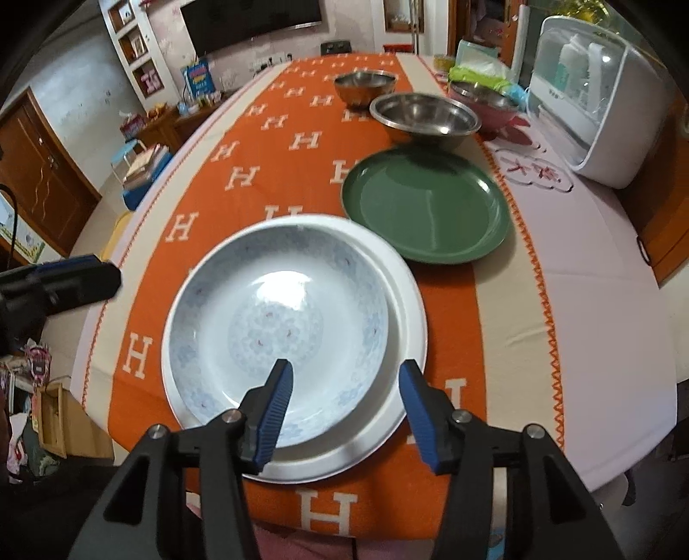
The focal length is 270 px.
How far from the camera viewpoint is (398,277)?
198 mm

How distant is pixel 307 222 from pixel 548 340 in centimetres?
24.8

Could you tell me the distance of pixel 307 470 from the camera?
0.145 metres

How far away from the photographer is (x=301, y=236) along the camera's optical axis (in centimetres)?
22.0

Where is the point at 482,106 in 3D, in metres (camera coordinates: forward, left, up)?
(0.271, -0.200, 0.280)

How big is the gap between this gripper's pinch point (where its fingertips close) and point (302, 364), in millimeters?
72

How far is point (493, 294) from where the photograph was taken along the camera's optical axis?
20.6cm

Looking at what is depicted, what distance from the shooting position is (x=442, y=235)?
0.232 metres

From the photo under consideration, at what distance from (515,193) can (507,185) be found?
1.6cm

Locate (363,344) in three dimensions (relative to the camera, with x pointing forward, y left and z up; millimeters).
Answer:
(187, -12, -34)

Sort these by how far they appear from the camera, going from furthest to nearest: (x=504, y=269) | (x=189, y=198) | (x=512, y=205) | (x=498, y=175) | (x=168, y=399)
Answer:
(x=189, y=198)
(x=498, y=175)
(x=512, y=205)
(x=504, y=269)
(x=168, y=399)

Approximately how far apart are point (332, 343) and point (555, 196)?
0.349 meters

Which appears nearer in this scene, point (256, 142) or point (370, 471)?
point (370, 471)

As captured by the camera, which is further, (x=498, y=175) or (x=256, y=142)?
(x=256, y=142)

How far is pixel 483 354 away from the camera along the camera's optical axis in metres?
0.185

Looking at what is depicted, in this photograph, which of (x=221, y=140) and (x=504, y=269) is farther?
(x=221, y=140)

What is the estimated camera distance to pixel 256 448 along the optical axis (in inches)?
2.55

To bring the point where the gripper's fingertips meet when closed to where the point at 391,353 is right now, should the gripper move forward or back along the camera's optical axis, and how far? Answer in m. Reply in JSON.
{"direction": "forward", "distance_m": 0.047}

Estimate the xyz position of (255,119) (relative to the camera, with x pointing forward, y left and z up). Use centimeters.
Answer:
(41.1, 18.0, 35.1)

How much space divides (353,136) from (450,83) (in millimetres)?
198

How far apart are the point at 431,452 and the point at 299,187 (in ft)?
0.973

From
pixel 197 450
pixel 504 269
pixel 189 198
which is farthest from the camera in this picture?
pixel 189 198

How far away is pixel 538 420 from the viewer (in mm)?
153

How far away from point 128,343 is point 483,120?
569 millimetres

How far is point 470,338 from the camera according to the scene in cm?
19.2

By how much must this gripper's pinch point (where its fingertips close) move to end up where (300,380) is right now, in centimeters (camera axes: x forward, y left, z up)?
(5.6, 3.5, -2.5)

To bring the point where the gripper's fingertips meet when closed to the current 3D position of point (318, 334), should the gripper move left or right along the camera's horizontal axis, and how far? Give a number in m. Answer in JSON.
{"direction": "left", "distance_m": 0.023}
